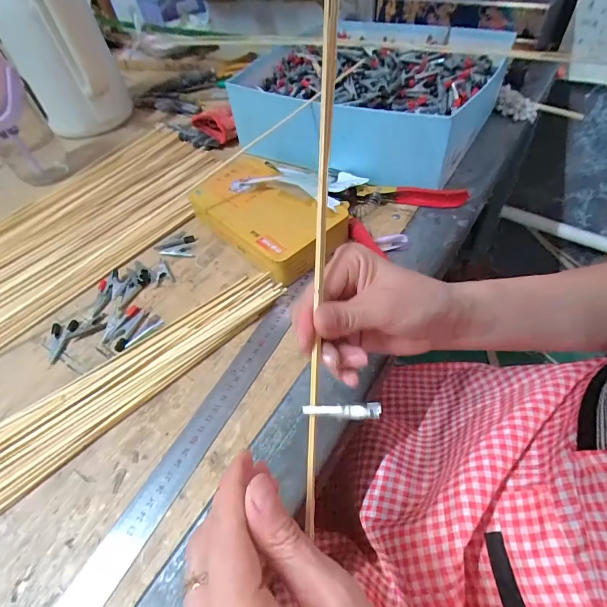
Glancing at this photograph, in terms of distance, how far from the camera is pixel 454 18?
657mm

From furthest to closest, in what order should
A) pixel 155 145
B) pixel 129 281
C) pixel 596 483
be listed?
pixel 155 145, pixel 129 281, pixel 596 483

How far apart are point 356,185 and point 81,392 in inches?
14.23

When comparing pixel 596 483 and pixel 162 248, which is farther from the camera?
pixel 162 248

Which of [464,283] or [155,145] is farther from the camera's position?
[155,145]

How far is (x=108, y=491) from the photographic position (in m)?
0.273

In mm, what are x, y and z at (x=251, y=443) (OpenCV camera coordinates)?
(-42, 111, 285)

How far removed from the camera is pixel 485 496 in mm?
257

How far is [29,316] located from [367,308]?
0.374 meters

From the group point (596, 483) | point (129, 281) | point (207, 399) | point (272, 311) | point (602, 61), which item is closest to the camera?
point (596, 483)

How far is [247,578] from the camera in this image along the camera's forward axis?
12.7 centimetres

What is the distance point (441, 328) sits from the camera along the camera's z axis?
0.814ft

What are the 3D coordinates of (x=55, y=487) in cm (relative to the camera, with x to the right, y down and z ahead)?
(-19.1, 14.2, 27.7)

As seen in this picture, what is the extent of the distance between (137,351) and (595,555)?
360mm

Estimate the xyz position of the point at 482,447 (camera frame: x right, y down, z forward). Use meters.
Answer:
(0.141, 0.113, 0.283)

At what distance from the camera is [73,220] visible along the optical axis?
0.460m

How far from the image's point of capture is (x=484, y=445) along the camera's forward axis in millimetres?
284

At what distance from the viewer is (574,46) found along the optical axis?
695mm

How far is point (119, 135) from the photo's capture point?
0.657 m

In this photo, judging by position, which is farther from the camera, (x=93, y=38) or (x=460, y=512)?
(x=93, y=38)

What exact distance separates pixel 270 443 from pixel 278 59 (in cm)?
56.5

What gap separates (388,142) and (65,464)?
444mm

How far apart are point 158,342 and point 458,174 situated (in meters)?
0.411
